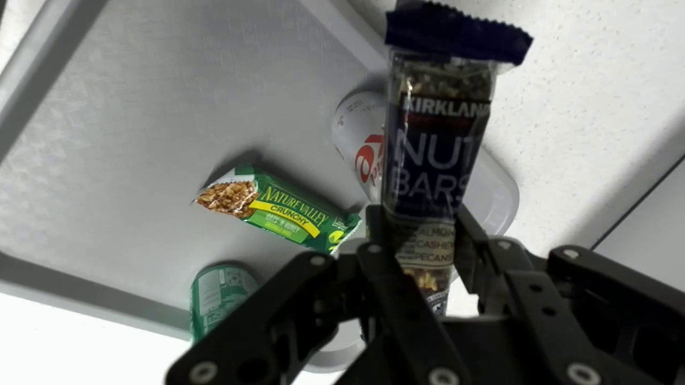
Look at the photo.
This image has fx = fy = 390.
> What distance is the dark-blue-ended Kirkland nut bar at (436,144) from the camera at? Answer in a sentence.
The camera is separated from the dark-blue-ended Kirkland nut bar at (436,144) by 129 millimeters.
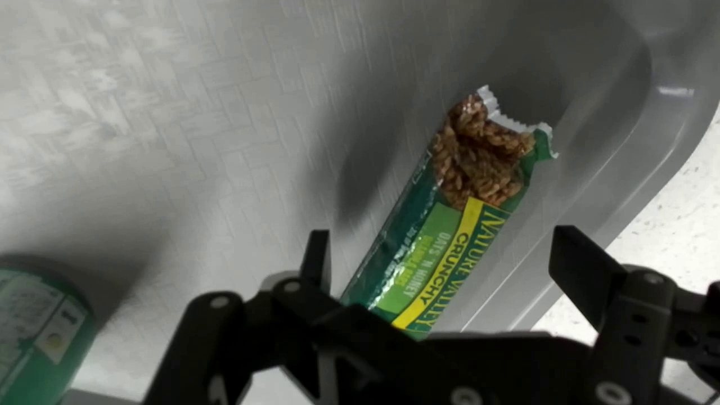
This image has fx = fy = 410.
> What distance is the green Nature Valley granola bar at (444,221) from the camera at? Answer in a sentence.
The camera is separated from the green Nature Valley granola bar at (444,221) by 158 millimeters.
